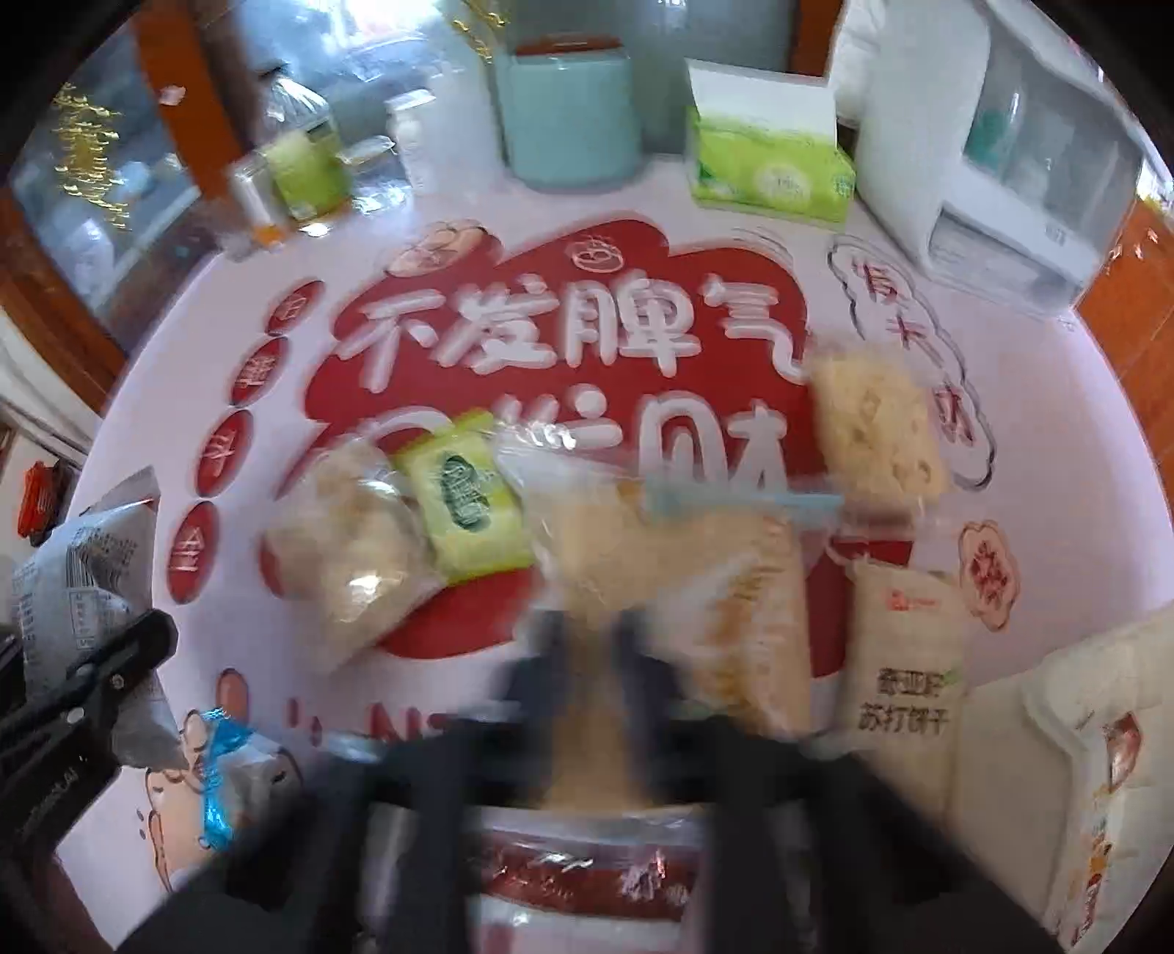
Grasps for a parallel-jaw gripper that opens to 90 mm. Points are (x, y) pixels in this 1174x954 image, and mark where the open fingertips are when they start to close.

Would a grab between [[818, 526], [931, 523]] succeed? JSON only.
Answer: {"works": false, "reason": "finger_hits_object"}

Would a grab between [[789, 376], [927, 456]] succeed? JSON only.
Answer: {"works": true}

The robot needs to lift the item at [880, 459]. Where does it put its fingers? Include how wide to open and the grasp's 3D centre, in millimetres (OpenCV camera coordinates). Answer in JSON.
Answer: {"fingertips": [[780, 490], [938, 505]], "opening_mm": 88, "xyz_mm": [124, -3, 172]}

